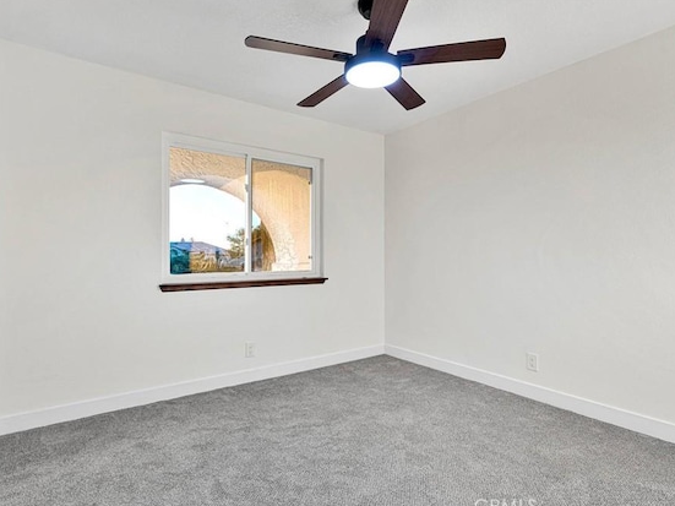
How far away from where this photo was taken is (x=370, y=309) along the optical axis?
14.3ft

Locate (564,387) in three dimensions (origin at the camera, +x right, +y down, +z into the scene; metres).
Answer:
(1.58, 0.94, 2.89)

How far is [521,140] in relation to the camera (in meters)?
3.16

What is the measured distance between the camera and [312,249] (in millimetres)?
4064

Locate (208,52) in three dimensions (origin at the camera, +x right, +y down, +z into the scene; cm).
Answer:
(-82, -128, 266)

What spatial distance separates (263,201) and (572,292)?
8.39 ft

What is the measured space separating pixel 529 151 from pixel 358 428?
7.62 feet

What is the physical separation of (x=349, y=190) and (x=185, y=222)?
1.65m

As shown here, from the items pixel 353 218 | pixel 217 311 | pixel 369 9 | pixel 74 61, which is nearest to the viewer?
pixel 369 9

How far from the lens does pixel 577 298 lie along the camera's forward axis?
2821 mm

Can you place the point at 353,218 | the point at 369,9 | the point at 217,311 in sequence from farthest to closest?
1. the point at 353,218
2. the point at 217,311
3. the point at 369,9

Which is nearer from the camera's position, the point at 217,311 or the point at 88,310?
the point at 88,310

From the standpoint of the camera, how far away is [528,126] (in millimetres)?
3109

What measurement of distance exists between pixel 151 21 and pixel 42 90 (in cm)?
93

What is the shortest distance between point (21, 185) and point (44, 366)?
1141 mm

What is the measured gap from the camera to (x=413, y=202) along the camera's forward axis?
410 cm

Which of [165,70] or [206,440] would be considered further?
[165,70]

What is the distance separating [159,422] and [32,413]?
2.49ft

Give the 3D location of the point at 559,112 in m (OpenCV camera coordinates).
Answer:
(1.56, -0.99, 2.91)

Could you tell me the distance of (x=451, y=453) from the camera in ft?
7.32

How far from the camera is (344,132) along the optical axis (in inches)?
164

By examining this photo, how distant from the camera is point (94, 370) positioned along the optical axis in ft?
9.22
